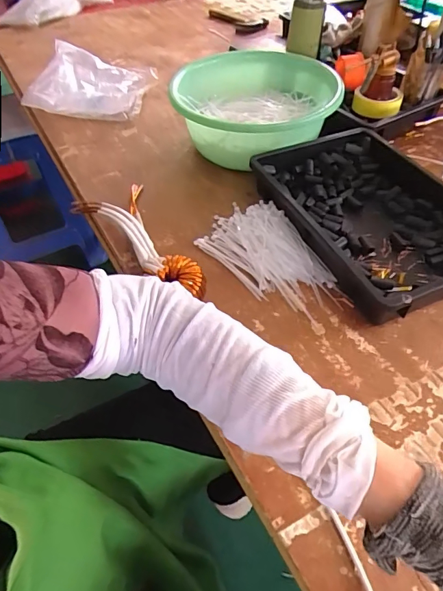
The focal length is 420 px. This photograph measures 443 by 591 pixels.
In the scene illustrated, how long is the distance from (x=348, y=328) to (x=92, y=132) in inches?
26.46

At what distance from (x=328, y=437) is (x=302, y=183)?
553mm

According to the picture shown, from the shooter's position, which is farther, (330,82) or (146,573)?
(330,82)

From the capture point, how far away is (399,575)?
14.72 inches

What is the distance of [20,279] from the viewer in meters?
0.264

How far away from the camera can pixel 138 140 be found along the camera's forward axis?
883mm

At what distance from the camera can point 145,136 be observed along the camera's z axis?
89.0 cm

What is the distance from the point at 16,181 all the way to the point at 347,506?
2143mm

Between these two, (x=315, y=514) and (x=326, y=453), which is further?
(x=315, y=514)

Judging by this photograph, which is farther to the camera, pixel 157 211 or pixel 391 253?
pixel 157 211

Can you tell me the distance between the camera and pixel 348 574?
376 millimetres

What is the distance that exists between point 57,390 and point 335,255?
1.440 feet

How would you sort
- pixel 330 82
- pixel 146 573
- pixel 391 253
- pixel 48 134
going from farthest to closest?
pixel 48 134 → pixel 330 82 → pixel 391 253 → pixel 146 573

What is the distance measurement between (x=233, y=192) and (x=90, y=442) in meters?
0.464

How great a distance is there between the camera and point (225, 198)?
73.9 cm

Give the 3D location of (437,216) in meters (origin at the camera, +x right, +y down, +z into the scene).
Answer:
(0.337, -0.124, 0.662)

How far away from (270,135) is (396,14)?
711 mm

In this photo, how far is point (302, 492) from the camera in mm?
421

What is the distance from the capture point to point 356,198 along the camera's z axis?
0.717 meters

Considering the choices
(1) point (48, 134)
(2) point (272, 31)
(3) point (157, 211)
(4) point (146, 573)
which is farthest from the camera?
(2) point (272, 31)

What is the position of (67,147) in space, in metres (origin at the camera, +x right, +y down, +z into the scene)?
(-0.309, -0.296, 0.850)

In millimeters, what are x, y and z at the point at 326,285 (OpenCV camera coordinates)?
(149, -14, 602)

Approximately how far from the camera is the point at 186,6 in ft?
4.525
